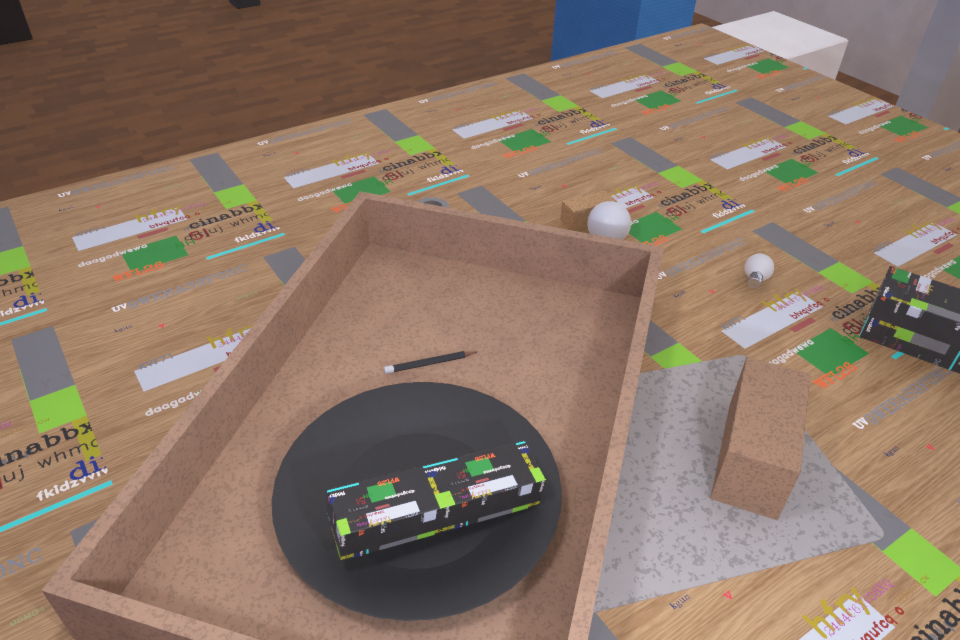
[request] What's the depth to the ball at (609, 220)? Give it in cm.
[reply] Around 102.1cm.
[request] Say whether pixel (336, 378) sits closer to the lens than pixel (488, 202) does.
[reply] Yes.
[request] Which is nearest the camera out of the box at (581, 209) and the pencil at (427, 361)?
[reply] The pencil.
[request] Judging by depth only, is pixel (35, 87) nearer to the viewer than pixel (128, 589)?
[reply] No.
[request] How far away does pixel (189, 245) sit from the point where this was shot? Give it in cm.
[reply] Around 103.6cm.
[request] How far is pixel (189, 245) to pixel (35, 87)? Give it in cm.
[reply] Around 238.6cm.
